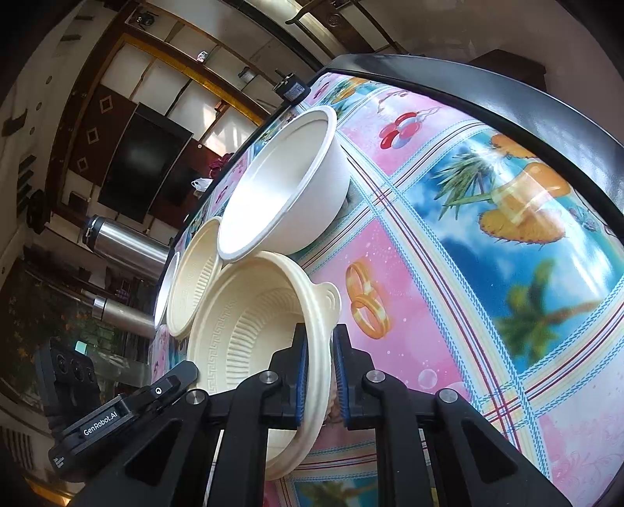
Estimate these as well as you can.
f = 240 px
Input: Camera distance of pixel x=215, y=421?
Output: 6.3 centimeters, roughly.
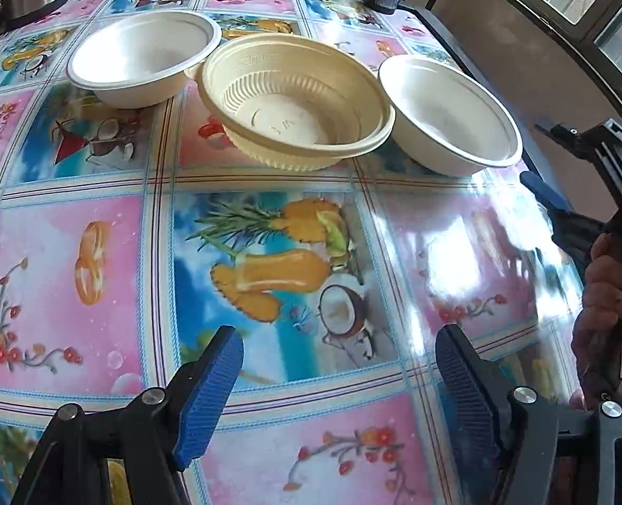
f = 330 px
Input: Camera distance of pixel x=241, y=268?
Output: 19.0 centimeters, roughly.
